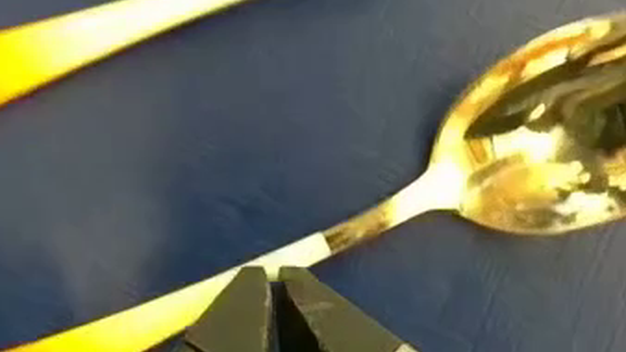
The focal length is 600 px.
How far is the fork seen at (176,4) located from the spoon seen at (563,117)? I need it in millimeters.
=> 80
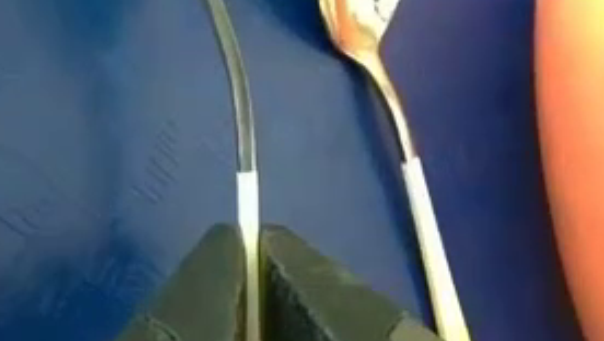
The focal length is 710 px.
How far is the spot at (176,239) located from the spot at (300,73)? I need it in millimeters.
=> 51
